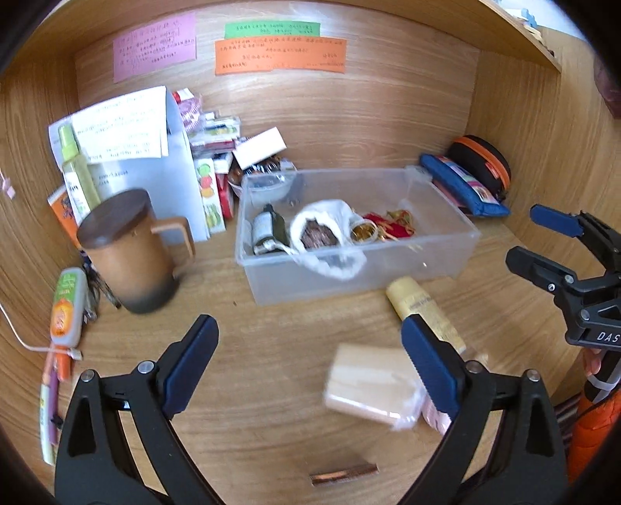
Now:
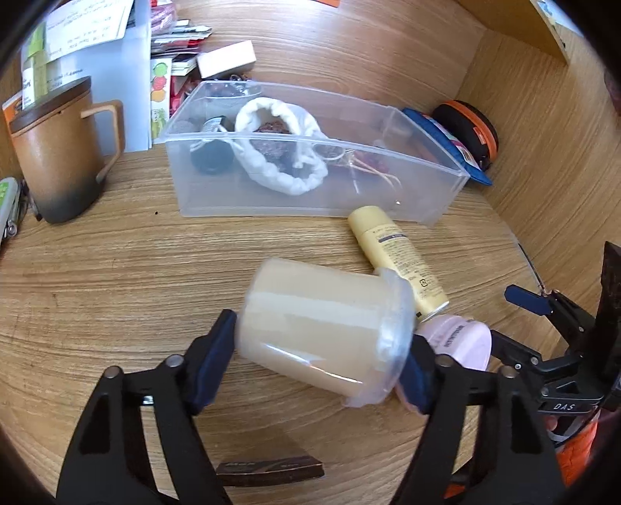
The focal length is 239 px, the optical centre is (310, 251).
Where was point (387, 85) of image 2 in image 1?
[402, 136]
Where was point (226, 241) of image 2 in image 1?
[297, 323]
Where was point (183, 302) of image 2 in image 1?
[273, 372]
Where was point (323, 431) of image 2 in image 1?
[377, 446]
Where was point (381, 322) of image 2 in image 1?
[406, 380]
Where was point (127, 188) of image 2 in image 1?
[200, 281]
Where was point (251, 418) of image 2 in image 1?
[329, 442]
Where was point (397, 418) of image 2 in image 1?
[427, 434]
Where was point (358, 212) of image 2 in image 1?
[393, 288]
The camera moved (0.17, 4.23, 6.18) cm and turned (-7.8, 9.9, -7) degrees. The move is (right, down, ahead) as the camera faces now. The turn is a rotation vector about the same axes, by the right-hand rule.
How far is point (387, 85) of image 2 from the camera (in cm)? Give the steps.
In image 1: (402, 136)
Lens distortion: too large to triangulate
Estimated depth ≈ 35.2 cm
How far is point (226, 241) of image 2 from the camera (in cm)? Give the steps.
In image 1: (297, 323)
Lens distortion: small
Corrected for the turn = (297, 323) rotated by (7.8, -9.9, 7) degrees = (249, 286)
Parallax in y = 286 − 241 = 45 px
Pixels from centre = 286 − 251 = 35 px
Depth = (focal length × move down − pixels from centre × move ahead) / parallax = (239 × 4.23 − 35 × 6.18) / 45 = (1010.97 − 216.3) / 45 = 794.67 / 45 = 17.7 cm
